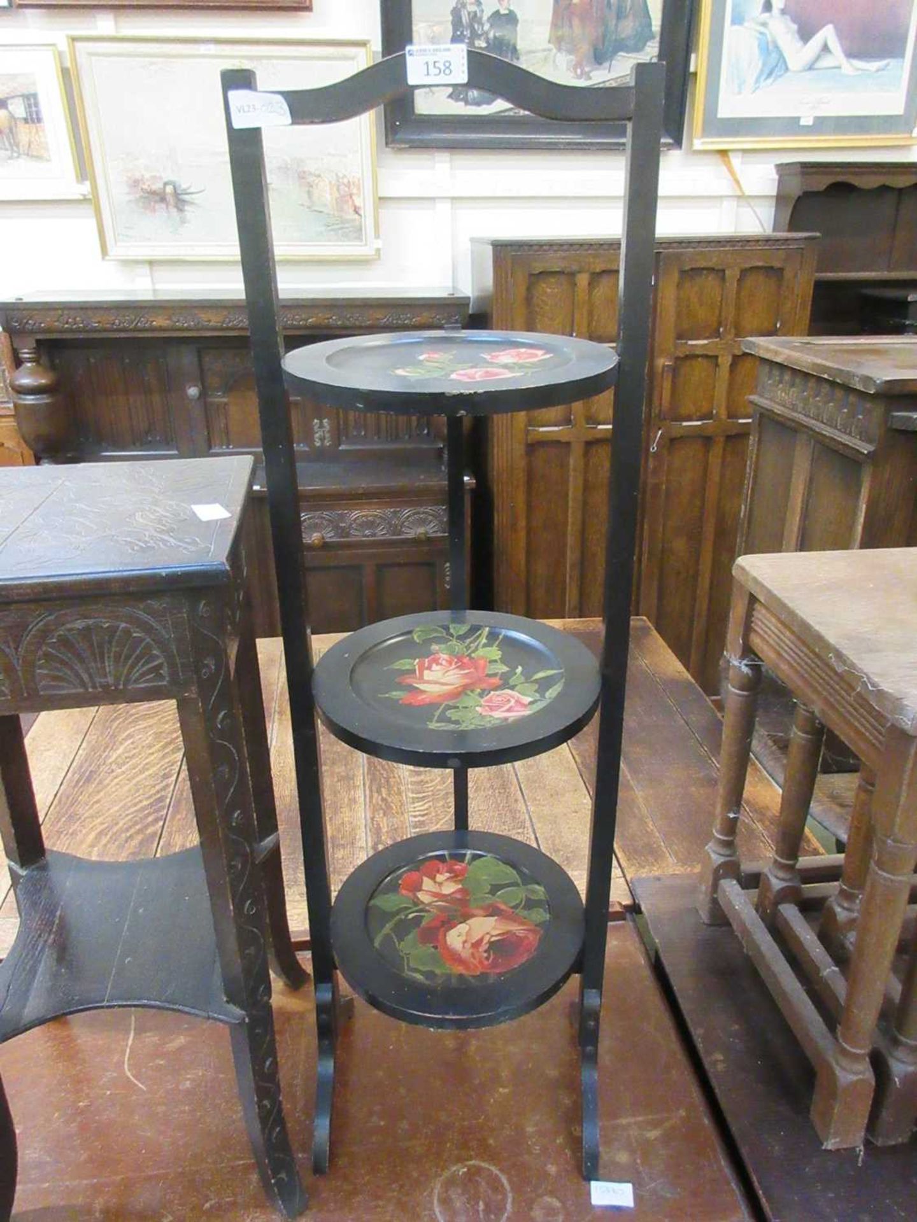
camera range gap the black three tier cake stand at pixel x=454, y=659 over the shaped top rail at pixel x=479, y=77 ... 0.301 m.
the black wooden leg at pixel x=265, y=811 vs the top tier tray at pixel x=453, y=373 nearer camera ... The top tier tray.
the spot at pixel x=660, y=1046 observed depth ... 1.236 m.
camera range to the spot at pixel x=429, y=1044 ... 1.245 m.
distance camera to the spot at pixel x=117, y=992 ... 1.099 m.
the black wooden leg at pixel x=265, y=811 distance from the black three tier cake stand at pixel x=454, y=659 ... 0.257 m.
